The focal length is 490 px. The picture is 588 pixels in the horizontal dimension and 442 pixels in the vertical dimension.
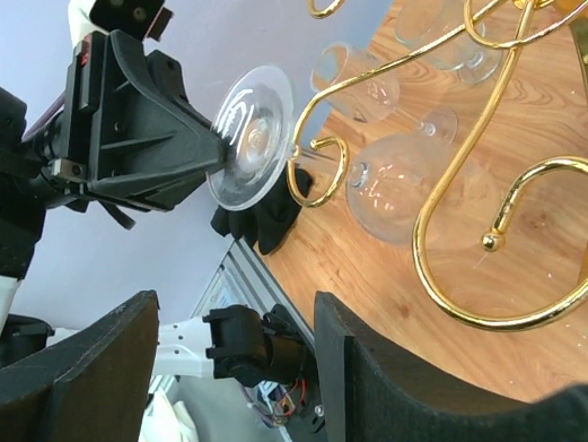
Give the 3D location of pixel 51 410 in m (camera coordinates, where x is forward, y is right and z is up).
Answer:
(0.067, -0.035, -0.028)

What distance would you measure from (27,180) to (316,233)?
0.463 meters

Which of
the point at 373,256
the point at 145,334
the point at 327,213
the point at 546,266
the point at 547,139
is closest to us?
the point at 145,334

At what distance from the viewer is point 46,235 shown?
762 mm

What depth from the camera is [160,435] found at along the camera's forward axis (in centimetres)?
83.3

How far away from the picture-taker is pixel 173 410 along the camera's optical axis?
0.850 metres

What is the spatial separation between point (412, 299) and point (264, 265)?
313mm

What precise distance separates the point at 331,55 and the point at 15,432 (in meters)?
0.808

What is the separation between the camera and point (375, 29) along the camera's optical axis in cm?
83.9

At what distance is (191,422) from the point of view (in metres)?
0.834

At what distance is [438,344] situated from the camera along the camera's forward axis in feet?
1.714

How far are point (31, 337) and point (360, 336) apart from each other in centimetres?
54.7

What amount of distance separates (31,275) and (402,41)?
2.259ft

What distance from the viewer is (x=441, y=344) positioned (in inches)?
20.44

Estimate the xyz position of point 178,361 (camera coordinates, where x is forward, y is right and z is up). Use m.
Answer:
(0.550, -0.134, -0.163)

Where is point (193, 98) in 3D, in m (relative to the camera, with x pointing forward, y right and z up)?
(0.761, -0.159, 0.192)

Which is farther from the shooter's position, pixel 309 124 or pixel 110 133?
pixel 309 124

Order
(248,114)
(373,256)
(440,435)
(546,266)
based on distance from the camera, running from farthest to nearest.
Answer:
1. (373,256)
2. (546,266)
3. (248,114)
4. (440,435)

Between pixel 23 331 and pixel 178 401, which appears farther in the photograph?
pixel 178 401

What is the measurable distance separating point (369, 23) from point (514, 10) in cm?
28.7

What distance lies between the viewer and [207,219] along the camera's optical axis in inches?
34.45

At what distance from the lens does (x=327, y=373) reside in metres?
0.117
